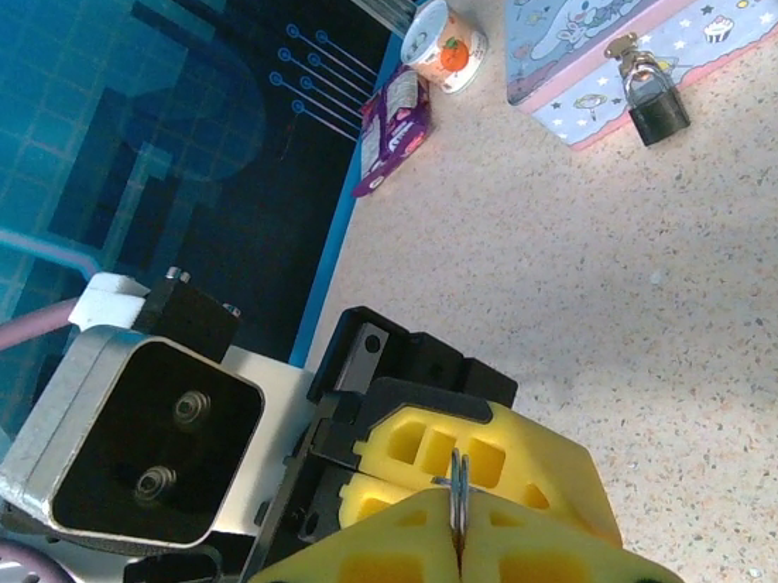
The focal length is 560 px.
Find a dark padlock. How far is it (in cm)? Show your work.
Pixel: (657, 110)
Opposite edges: (624, 37), (668, 136)
Size in the image = √((668 − 624)² + (136 − 37)²) = 108 px
True size ≈ 7.0 cm
Depth = focal length × true size / size in the image = 560 × 7.0 / 108 = 36.3 cm
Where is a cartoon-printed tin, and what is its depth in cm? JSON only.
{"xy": [698, 21], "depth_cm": 33.7}
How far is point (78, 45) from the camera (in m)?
0.595
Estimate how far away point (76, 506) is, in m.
0.112
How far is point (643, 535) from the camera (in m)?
0.309
